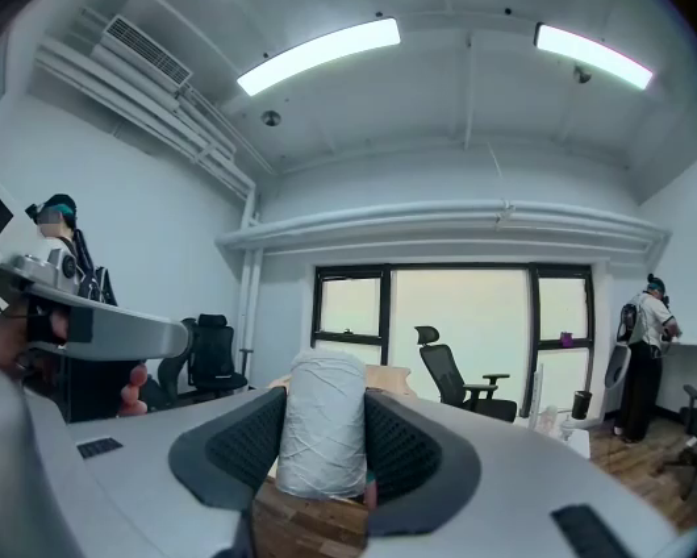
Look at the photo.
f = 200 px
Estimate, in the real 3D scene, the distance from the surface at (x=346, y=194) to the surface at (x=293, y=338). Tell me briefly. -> The surface at (x=346, y=194) and the surface at (x=293, y=338) sit about 179.6 cm from each other.
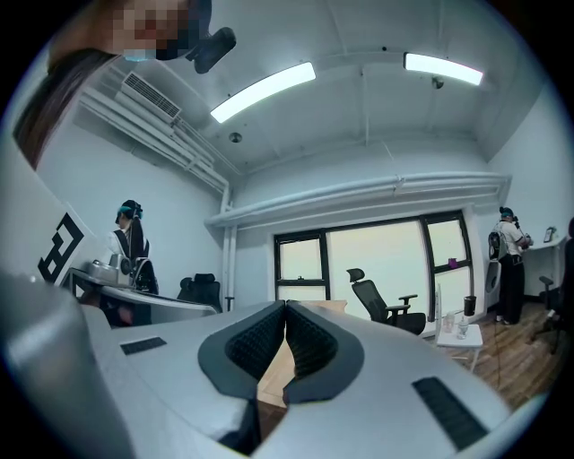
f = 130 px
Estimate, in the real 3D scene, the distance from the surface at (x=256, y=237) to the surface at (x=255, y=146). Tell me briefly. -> The surface at (x=256, y=237) and the surface at (x=255, y=146) sit about 165.9 cm from each other.
